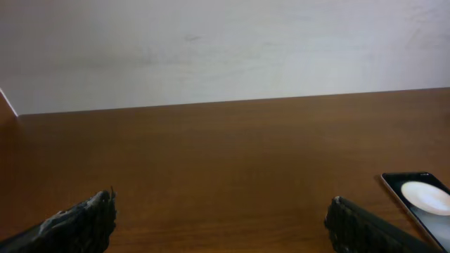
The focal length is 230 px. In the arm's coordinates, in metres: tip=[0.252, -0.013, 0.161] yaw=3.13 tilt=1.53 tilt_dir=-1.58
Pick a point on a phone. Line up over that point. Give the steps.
Phone: pixel (422, 193)
Spot straight below the gripper: below the image
Offset right in the image ≈ 0.257 m
Offset up in the image ≈ 0.161 m
Image right, in the arm's axes = (cos(yaw), sin(yaw)) = (cos(3.13), sin(3.13)) = (-1.000, 0.012)
Image up, in the arm's axes = (-sin(yaw), cos(yaw)) = (-0.012, -1.000)
Move = offset right · image right + offset up · image up = 0.257 · (-1.000, 0.012) + 0.161 · (-0.012, -1.000) = (-0.259, -0.158) m
Target = tip + move = (0.252, -0.013) + (-0.259, -0.158) = (-0.007, -0.171) m
Length of the move = √((-0.259)² + (-0.158)²) = 0.303 m
Lined up before the move (within 0.02 m)? 0.303 ≥ 0.02, so no
